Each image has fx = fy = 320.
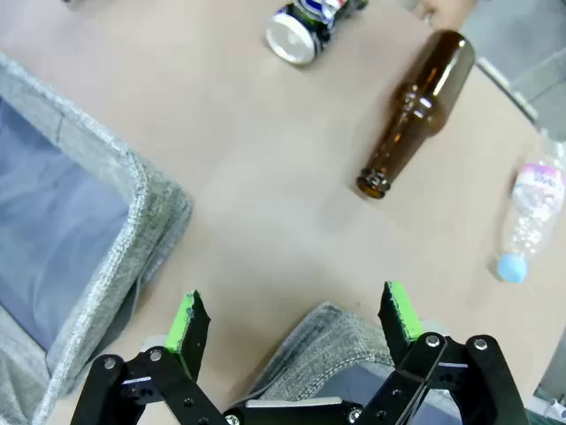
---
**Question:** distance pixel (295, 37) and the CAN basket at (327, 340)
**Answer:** approximately 0.230 metres

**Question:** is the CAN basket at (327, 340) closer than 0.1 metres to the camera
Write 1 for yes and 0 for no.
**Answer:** 0

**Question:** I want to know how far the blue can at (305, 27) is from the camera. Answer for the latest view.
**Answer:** approximately 0.229 metres

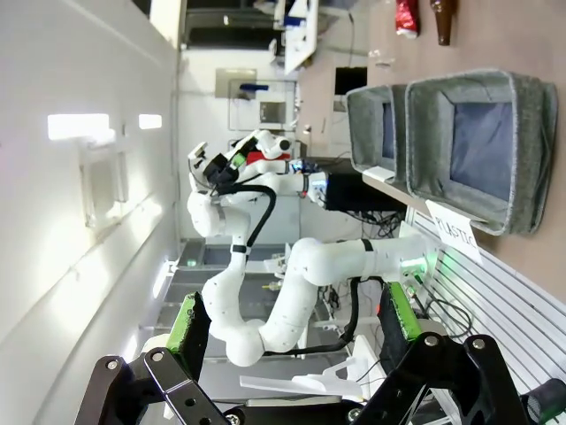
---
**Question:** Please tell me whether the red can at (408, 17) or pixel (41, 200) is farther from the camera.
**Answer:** pixel (41, 200)

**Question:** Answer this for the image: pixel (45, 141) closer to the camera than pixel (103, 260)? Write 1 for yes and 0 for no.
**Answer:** 1

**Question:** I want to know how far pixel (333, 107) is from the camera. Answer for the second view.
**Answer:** approximately 2.132 metres

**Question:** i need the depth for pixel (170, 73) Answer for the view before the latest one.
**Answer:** approximately 0.255 metres

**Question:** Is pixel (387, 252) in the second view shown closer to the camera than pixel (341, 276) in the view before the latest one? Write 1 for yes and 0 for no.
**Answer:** 0

